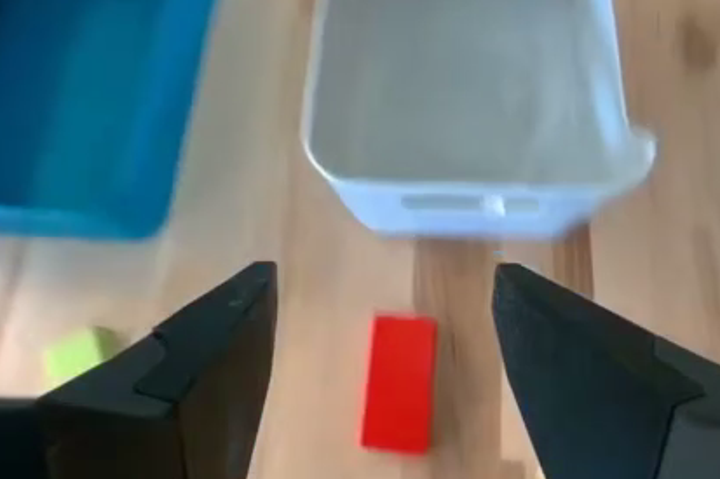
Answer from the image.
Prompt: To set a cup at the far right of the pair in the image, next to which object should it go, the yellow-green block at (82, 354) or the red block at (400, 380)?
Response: the red block

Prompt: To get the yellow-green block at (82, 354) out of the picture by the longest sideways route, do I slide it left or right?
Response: right

